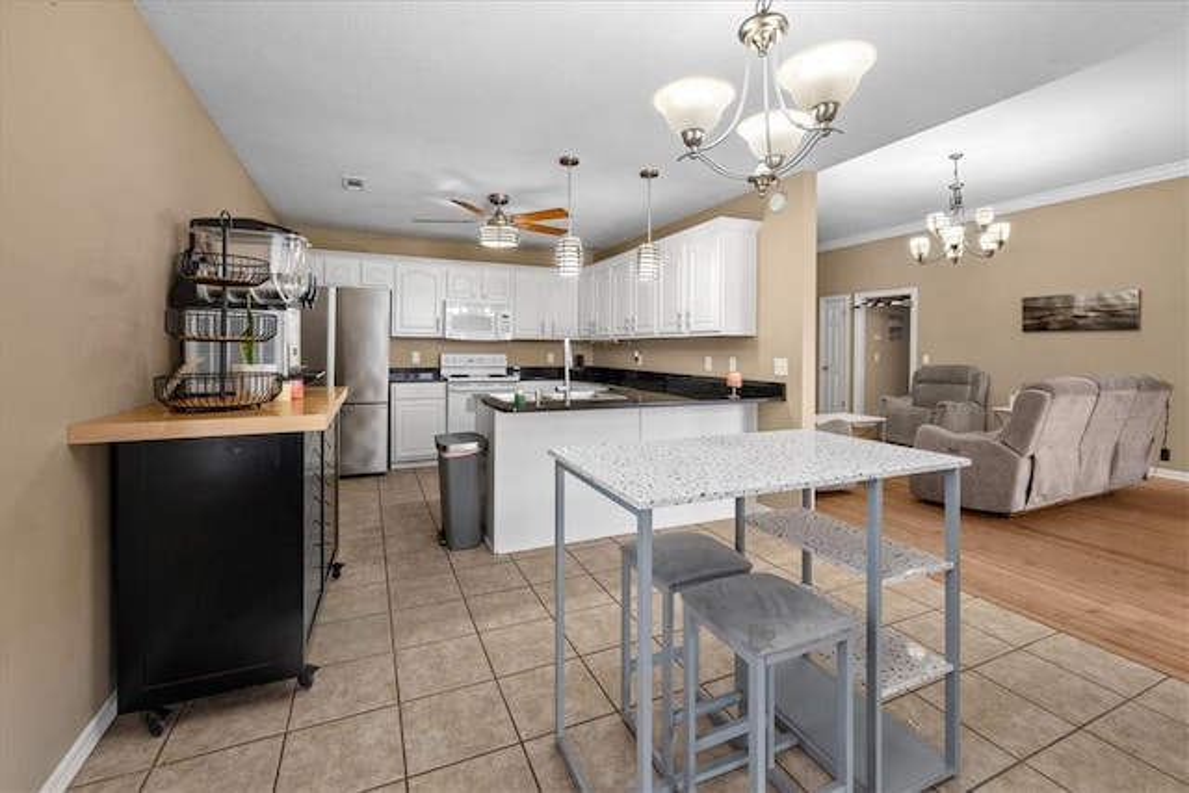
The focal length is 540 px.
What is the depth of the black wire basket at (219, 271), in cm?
209.5
